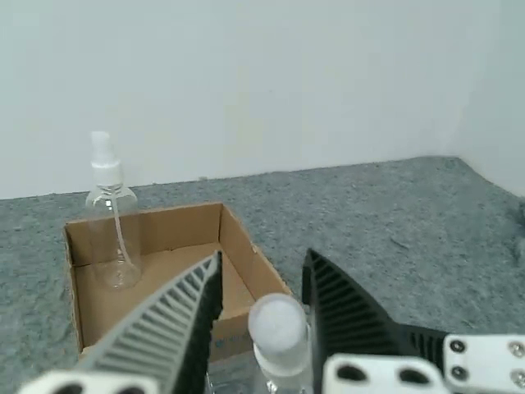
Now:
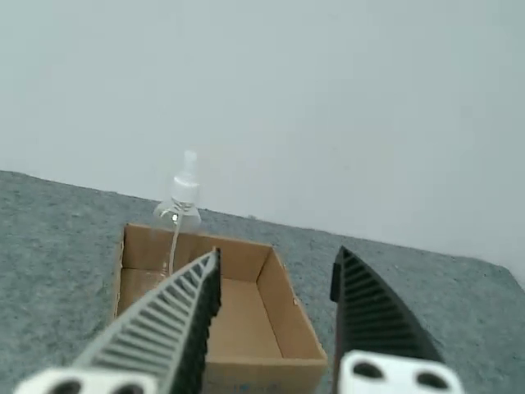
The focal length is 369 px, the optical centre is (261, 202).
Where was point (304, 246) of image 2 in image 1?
[262, 192]
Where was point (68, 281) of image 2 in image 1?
[27, 294]
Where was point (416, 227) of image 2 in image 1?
[364, 143]
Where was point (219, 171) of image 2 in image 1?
[154, 142]
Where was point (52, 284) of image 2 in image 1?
[12, 302]
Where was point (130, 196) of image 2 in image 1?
[72, 193]
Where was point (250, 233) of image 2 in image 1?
[205, 195]
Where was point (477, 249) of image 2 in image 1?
[427, 147]
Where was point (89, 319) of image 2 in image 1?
[58, 325]
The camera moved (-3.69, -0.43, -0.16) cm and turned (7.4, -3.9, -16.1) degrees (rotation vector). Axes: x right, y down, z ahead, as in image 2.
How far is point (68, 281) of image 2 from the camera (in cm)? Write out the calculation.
Match in image 1: (27, 294)
Lens distortion: small
With the camera's turn undone = (27, 294) rotated by (-7.4, 3.9, 16.1) degrees = (32, 275)
Disparity in x = 32 - 68 = -36 px
Pixels from centre = 32 - 261 = -229 px
Depth = (focal length * move right - pixels from centre * move ahead) / disparity = (369 * (-3.69) - (-229) * (-0.16)) / (-36) = (-1361.61 - 36.64) / (-36) = -1398.25 / (-36) = 38.8 cm
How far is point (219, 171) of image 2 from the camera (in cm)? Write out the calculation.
Match in image 1: (154, 142)
Lens distortion: small
With the camera's turn undone = (154, 142) rotated by (-7.4, 3.9, 16.1) degrees = (196, 167)
Disparity in x = 196 - 219 = -23 px
Pixels from centre = 196 - 261 = -65 px
Depth = (focal length * move right - pixels from centre * move ahead) / disparity = (369 * (-3.69) - (-65) * (-0.16)) / (-23) = (-1361.61 - 10.4) / (-23) = -1372.01 / (-23) = 59.7 cm
